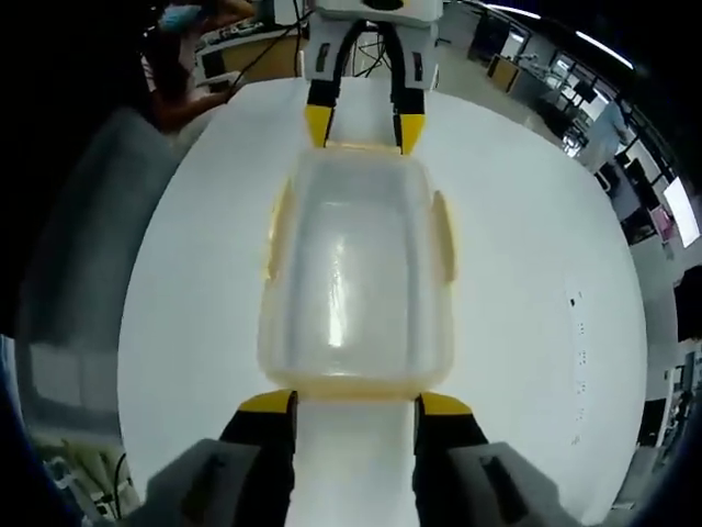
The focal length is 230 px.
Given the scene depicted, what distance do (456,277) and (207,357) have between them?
0.251 meters

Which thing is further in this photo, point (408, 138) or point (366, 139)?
point (366, 139)

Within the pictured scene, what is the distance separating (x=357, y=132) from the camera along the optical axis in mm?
282

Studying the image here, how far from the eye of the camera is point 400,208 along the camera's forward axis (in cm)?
23.1

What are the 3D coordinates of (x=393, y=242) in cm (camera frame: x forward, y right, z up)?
(21.6, 3.9, 3.7)

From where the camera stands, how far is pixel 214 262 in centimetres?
20.2

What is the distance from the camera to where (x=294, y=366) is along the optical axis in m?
0.178

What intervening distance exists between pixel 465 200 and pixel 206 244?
12.11 inches

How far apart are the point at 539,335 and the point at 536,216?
0.623ft

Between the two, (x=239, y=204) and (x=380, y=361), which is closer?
(x=380, y=361)

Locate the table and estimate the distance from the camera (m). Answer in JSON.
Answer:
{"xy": [528, 329], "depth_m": 0.203}

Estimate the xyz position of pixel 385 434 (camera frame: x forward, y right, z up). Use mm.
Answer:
(163, 28, -129)

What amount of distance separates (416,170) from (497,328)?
0.681 feet

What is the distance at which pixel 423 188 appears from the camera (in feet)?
0.817

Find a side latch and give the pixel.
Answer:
(442, 226)

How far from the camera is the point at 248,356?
0.177 m

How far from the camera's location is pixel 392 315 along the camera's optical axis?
192mm

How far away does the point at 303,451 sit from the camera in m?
0.153

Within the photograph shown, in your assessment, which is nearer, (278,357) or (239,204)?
(278,357)
